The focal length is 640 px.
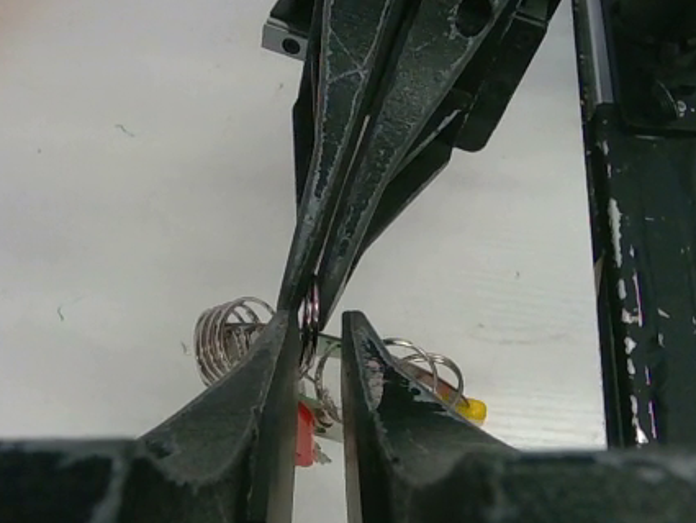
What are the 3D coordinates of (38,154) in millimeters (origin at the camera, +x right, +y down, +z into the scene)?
(-208, -71, 419)

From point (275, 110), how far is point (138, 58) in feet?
0.384

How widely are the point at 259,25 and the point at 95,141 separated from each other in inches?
5.93

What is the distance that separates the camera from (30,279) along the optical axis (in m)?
0.376

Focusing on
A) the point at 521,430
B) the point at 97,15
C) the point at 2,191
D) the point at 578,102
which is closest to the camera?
the point at 521,430

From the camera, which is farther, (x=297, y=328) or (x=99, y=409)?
(x=99, y=409)

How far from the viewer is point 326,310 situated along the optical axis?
15.3cm

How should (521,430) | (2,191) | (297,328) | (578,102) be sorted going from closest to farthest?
(297,328) → (521,430) → (2,191) → (578,102)

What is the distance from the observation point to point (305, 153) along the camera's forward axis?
18.6cm

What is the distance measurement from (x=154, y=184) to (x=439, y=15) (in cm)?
30.6

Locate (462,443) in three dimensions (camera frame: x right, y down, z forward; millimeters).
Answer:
(14, 22, 77)

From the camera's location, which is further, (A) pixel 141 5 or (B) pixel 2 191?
(A) pixel 141 5

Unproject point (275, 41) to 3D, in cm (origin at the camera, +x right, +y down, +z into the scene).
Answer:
(-2.3, -6.9, 19.8)

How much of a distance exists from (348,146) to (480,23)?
3.9cm

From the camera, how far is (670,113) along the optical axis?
415 mm

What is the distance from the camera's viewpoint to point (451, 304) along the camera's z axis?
1.203 feet

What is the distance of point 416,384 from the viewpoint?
0.099 m

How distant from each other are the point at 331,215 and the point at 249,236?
9.69 inches

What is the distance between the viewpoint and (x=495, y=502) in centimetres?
3.2

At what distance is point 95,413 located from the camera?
0.339 m

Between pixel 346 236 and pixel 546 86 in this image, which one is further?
pixel 546 86

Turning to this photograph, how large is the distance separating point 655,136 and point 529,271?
0.439ft

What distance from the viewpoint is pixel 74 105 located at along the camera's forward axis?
43.8cm
